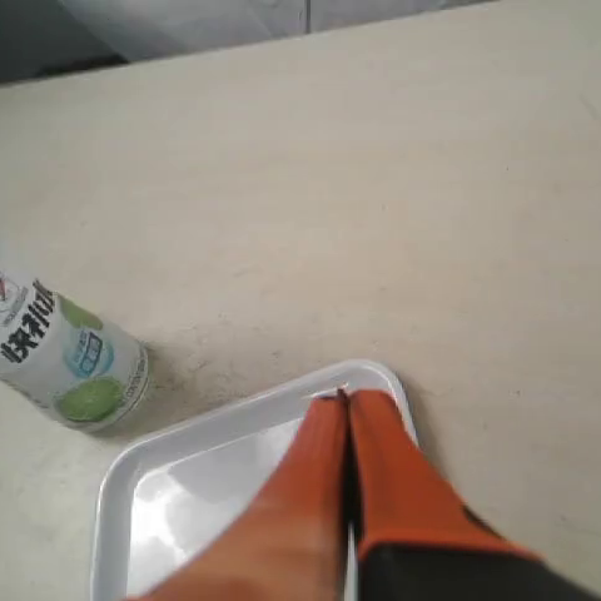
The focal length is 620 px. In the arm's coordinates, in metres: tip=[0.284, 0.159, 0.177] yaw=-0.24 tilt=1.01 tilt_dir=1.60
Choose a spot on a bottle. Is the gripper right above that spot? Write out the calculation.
Bottle: pixel (46, 357)
Where the gripper would land: (514, 590)
Error right in the picture ≈ -0.225 m
Error up in the picture ≈ 0.116 m
Picture right, in the arm's axes = (cos(yaw), sin(yaw)) = (cos(-0.24), sin(-0.24)) = (0.971, -0.238)
Picture up, in the arm's axes = (-sin(yaw), cos(yaw)) = (0.238, 0.971)
Move = error right * picture right + error up * picture up = -0.225 * (0.971, -0.238) + 0.116 * (0.238, 0.971) = (-0.191, 0.166) m
Goal = tip + move = (0.284, 0.159) + (-0.191, 0.166) = (0.093, 0.325) m
Length of the move = sqrt((-0.191)^2 + 0.166^2) = 0.253 m
Lined up (within 0.02 m)? 0.253 >= 0.02, so no
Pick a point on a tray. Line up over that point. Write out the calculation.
Tray: pixel (185, 482)
Where the gripper would land: (514, 590)
Error right in the picture ≈ -0.178 m
Error up in the picture ≈ 0.064 m
Picture right, in the arm's axes = (cos(yaw), sin(yaw)) = (cos(-0.24), sin(-0.24)) = (0.971, -0.238)
Picture up, in the arm's axes = (-sin(yaw), cos(yaw)) = (0.238, 0.971)
Move = error right * picture right + error up * picture up = -0.178 * (0.971, -0.238) + 0.064 * (0.238, 0.971) = (-0.158, 0.105) m
Goal = tip + move = (0.284, 0.159) + (-0.158, 0.105) = (0.126, 0.264) m
Length of the move = sqrt((-0.158)^2 + 0.105^2) = 0.190 m
Lined up to begin with (within 0.02 m)? 0.190 >= 0.02, so no
